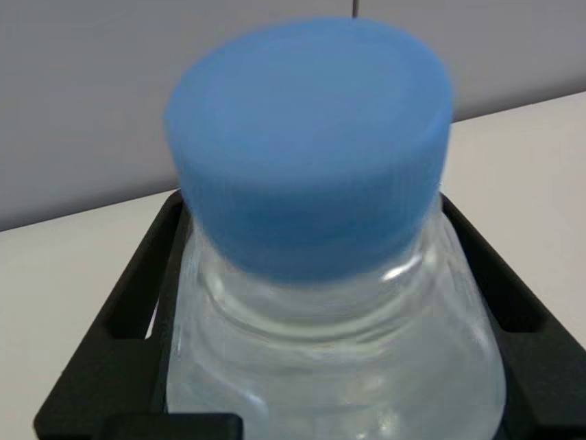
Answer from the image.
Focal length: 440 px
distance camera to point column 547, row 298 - 222 mm
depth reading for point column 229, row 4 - 233 mm
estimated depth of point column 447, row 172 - 292 mm
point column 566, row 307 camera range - 218 mm
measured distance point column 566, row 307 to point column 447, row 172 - 109 mm
